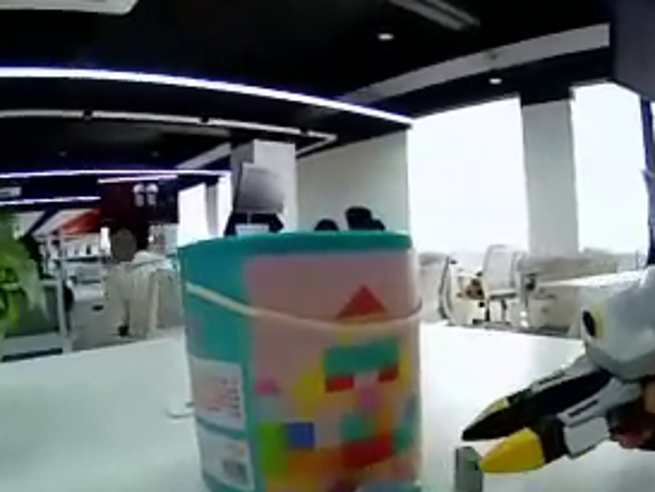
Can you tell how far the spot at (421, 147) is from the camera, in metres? around 5.92 m
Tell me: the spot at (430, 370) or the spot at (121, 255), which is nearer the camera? the spot at (430, 370)
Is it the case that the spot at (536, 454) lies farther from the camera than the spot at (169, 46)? no
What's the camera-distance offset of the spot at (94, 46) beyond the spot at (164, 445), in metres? around 3.26 m
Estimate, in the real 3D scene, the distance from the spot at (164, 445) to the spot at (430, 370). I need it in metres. around 0.43 m
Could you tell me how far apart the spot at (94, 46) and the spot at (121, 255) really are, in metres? around 2.19 m
